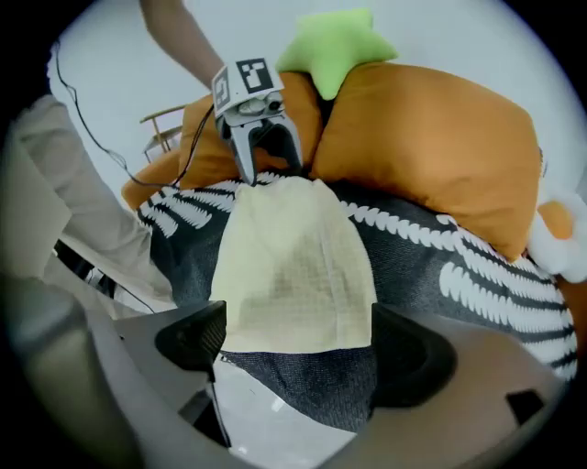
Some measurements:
Distance between the surface at (375,212) and the surface at (304,136) please
[a] 5 inches
[b] 19 inches
[c] 10 inches
Answer:
[c]
What distance is the surface at (285,141) from the camera at?
[a] 29 inches
[b] 8 inches
[c] 15 inches
Answer:
[b]
How far is the surface at (241,125) from where the picture was taken?
[a] 7 inches
[b] 13 inches
[c] 3 inches
[d] 2 inches
Answer:
[a]
So how much further back is the surface at (304,136) than the surface at (411,248), then?
[a] 3 inches
[b] 9 inches
[c] 6 inches
Answer:
[c]
What is the depth value of the surface at (403,242)?
[a] 4 inches
[b] 6 inches
[c] 10 inches
Answer:
[b]
